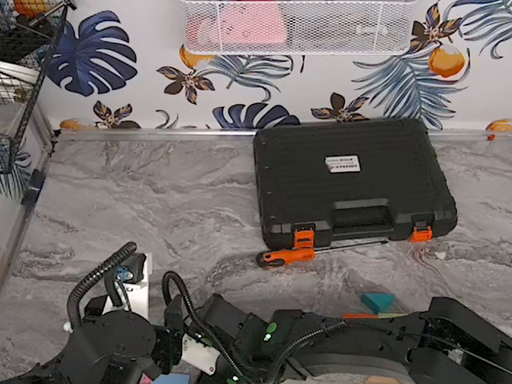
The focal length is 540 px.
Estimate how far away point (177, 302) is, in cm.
66.1
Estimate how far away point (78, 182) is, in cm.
116.4
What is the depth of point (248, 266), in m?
1.028
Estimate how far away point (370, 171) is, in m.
1.082
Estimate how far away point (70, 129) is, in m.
1.289
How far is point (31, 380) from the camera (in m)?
0.509
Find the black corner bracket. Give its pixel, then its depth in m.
(39, 176), 1.163 m
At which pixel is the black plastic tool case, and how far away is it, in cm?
(324, 180), 108.5 cm
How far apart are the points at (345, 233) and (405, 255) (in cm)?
12.8
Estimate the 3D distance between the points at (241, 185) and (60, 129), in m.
0.478
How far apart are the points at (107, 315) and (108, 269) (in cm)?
8.8
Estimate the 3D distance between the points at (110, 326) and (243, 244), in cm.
57.1
